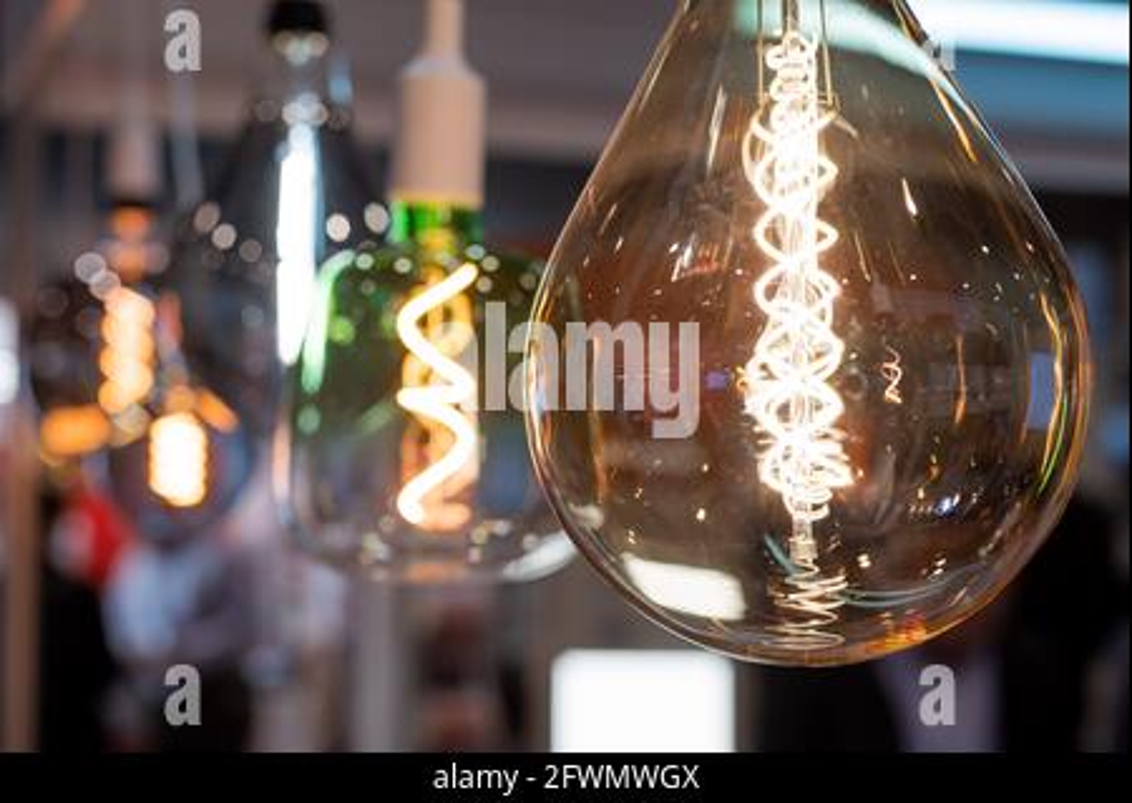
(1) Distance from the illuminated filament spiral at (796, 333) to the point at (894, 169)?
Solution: Around 0.2 feet, point to point.
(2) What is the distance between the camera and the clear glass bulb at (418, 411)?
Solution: The camera is 4.6 feet from the clear glass bulb at (418, 411).
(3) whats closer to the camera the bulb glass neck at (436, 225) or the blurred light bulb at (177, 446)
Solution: The bulb glass neck is in front.
